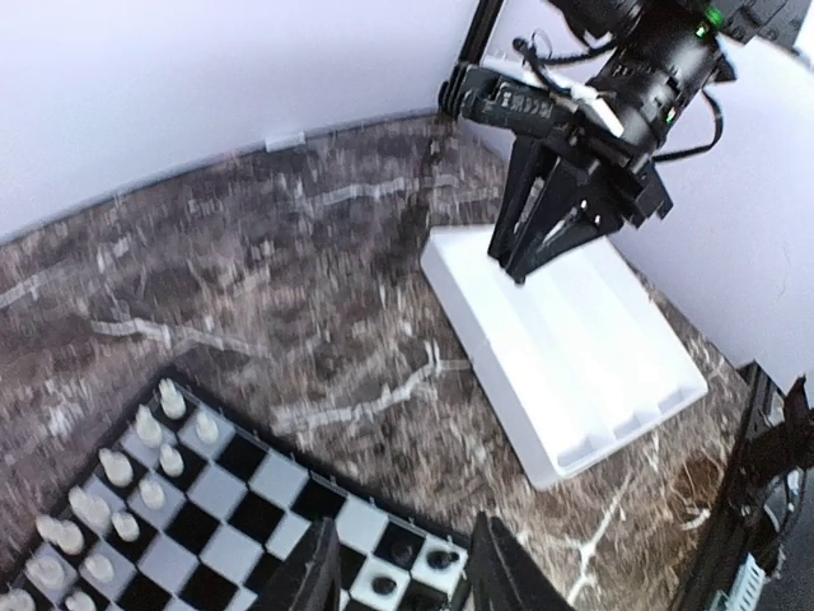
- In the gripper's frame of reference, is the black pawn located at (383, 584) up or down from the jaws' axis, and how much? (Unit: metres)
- The gripper's vertical error to the black pawn located at (383, 584), expressed in its own frame, is 0.184 metres down.
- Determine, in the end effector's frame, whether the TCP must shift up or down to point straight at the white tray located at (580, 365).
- For pointing at the white tray located at (580, 365), the required vertical shift in the gripper's frame is down.
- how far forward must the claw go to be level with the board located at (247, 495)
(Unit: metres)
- Roughly 0.130 metres ahead of the tips.
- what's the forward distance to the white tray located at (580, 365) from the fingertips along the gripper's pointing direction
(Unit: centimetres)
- Close to 31.2 centimetres.
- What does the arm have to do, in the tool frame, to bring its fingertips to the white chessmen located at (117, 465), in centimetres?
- Move the gripper 19.6 centimetres to the left, 11.2 centimetres down and 11.7 centimetres forward.
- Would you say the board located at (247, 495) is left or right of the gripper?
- The board located at (247, 495)? left.
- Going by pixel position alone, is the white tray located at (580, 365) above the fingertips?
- Yep.
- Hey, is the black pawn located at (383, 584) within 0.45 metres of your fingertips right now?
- yep
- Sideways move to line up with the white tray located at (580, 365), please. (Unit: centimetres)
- Should be 19.3 centimetres to the right.
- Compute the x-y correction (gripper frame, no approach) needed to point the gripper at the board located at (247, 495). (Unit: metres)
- The sideways and vertical offset from the gripper's axis to the board located at (247, 495) is 0.105 metres to the left and 0.140 metres down.
